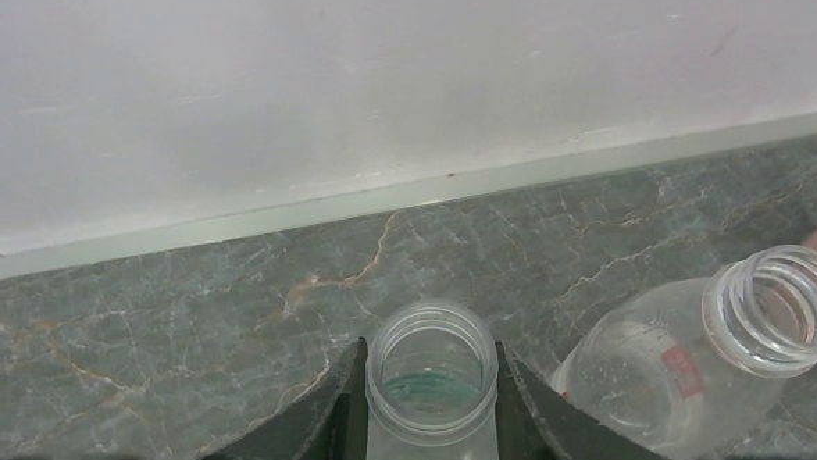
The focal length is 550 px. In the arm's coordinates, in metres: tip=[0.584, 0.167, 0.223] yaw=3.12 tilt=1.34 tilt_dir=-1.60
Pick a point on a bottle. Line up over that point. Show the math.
Bottle: at (687, 364)
Where the gripper would land: (434, 357)
Gap right in the image ≈ 0.078 m
Gap up in the image ≈ 0.004 m
Image right, in the arm's axes = (cos(yaw), sin(yaw)) = (cos(3.12), sin(3.12)) = (-1.000, 0.022)
Image up, in the arm's axes = (-sin(yaw), cos(yaw)) = (-0.022, -1.000)
Move = gap right * image right + gap up * image up = 0.078 * (-1.000, 0.022) + 0.004 * (-0.022, -1.000) = (-0.078, -0.002) m
Target = tip + move = (0.584, 0.167) + (-0.078, -0.002) = (0.506, 0.165) m
Length of the move = sqrt((-0.078)^2 + (-0.002)^2) = 0.078 m
Lined up already (within 0.02 m)? 0.078 >= 0.02, so no
